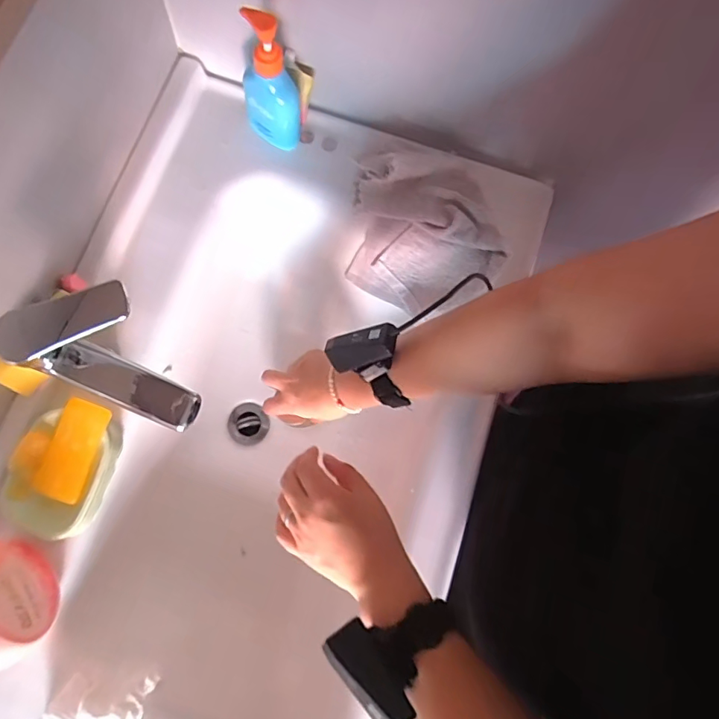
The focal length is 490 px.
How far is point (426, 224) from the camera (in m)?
0.566
